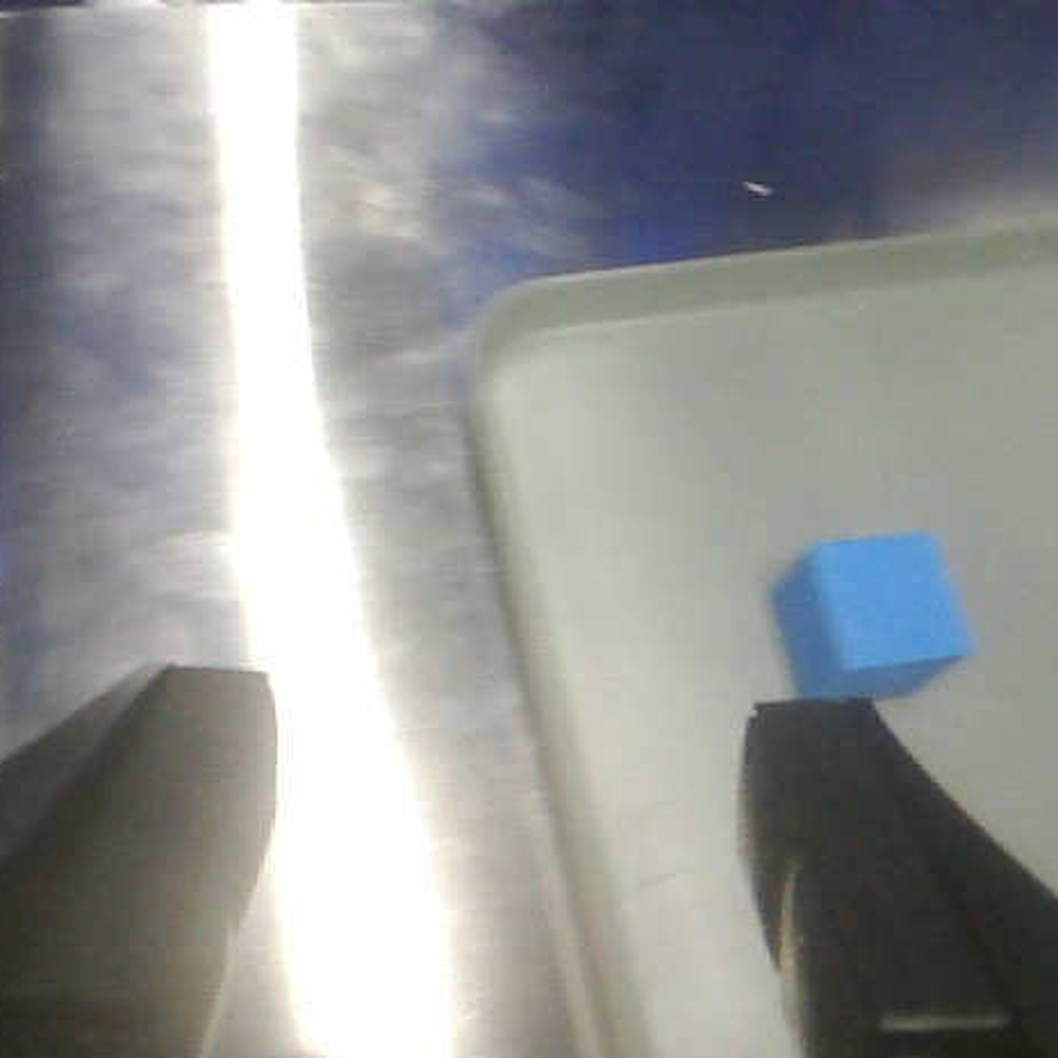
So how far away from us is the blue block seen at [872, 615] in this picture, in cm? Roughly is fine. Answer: 29 centimeters
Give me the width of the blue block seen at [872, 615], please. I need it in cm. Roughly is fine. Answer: 5 centimeters
